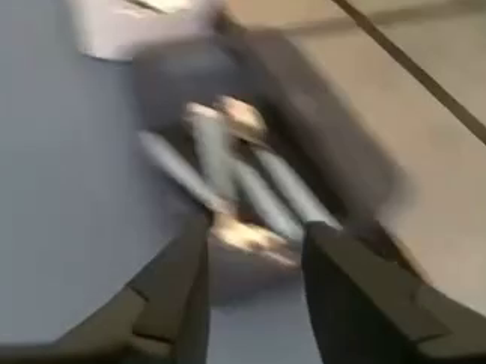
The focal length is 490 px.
Tell me whether the jaws would still fall short of the spoons at (262, 200) once pushed 22 inches along their axis.
Nope

Would you say the black bin at (334, 112) is less than 20 inches from the gripper's fingertips?
Yep

How much lateral travel brings the tool tip in line with the spoons at (262, 200) in inches?
1.4 to the right

